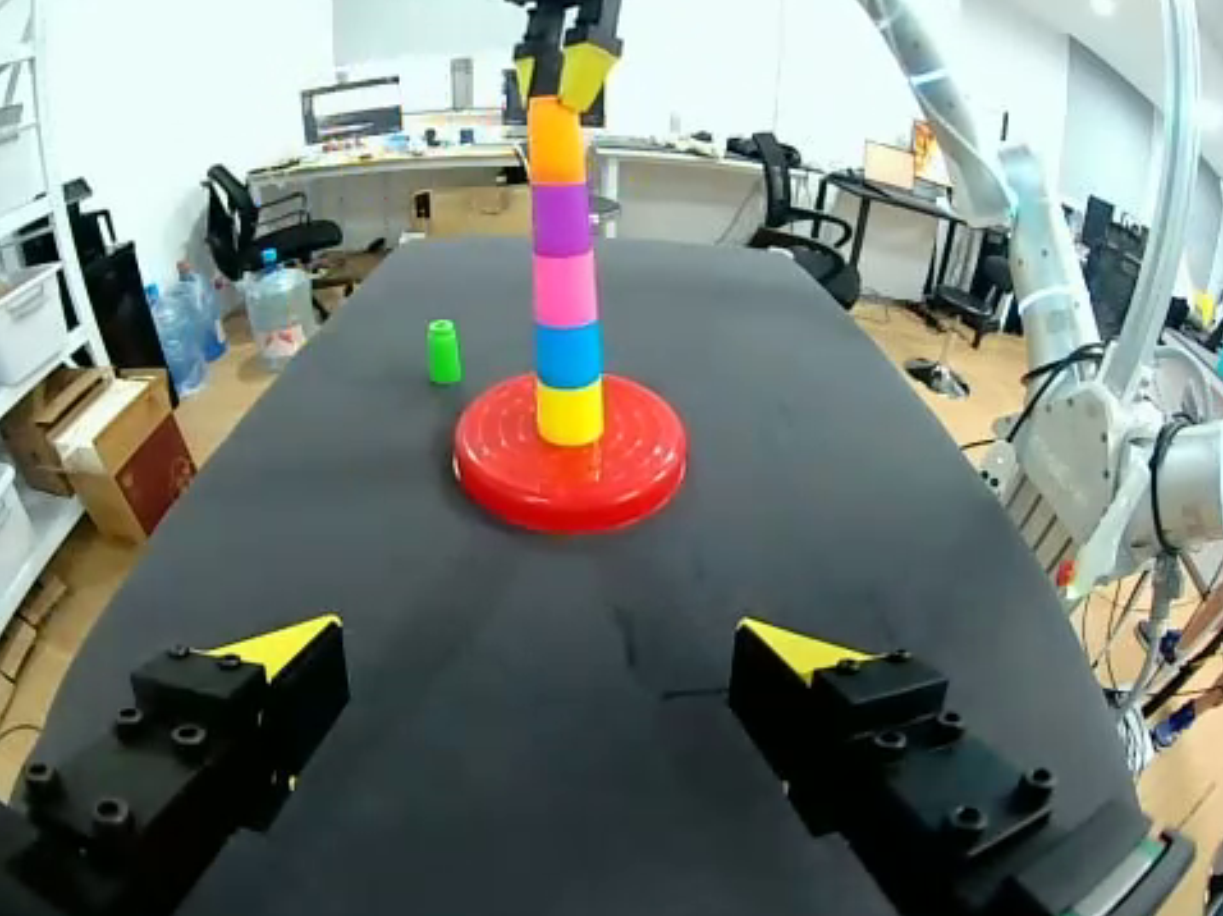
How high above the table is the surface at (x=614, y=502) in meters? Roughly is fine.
0.02 m.
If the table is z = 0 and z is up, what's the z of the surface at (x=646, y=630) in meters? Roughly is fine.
0.00 m.
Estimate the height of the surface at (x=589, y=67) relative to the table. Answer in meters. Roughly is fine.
0.27 m.
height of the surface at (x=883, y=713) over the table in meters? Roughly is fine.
0.18 m.
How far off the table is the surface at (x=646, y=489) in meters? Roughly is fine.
0.02 m.
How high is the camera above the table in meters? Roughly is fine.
0.24 m.
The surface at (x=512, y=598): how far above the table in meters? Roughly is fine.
0.00 m.
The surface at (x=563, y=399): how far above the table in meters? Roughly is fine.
0.06 m.
